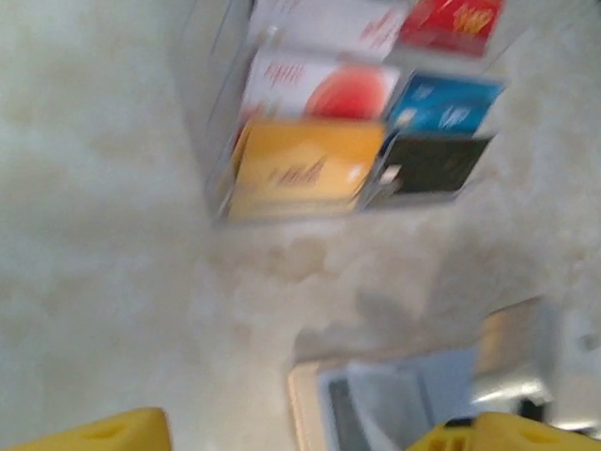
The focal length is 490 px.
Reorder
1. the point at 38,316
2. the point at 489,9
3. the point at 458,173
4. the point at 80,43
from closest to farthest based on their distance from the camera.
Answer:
1. the point at 38,316
2. the point at 80,43
3. the point at 489,9
4. the point at 458,173

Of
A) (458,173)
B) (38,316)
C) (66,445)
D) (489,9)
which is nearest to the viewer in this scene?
(66,445)

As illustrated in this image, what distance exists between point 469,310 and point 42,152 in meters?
0.272

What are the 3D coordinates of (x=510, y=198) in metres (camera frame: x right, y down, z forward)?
(0.178, -0.023, 0.407)

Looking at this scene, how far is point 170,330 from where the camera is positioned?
22.3cm

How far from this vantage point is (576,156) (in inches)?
19.76

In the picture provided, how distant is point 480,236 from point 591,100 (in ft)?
1.113

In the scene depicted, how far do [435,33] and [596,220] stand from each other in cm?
30.3

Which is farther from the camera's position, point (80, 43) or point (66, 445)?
point (80, 43)

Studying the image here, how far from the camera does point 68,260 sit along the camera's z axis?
214mm

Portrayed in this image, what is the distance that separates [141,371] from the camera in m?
0.210

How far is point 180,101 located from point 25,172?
9.2cm

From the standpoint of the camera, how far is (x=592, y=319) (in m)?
0.402

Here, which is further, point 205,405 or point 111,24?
point 111,24

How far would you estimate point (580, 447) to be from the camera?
0.071 meters

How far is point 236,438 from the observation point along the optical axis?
0.715 ft

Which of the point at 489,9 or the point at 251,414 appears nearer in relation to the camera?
the point at 251,414

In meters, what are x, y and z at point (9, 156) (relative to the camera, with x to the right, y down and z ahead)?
(-0.129, -0.030, 0.219)

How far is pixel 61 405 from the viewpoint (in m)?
0.190

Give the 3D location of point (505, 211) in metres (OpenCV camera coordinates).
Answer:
(0.170, -0.011, 0.397)

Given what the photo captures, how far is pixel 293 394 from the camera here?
0.241 metres

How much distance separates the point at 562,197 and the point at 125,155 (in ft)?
1.292

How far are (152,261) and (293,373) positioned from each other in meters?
0.090
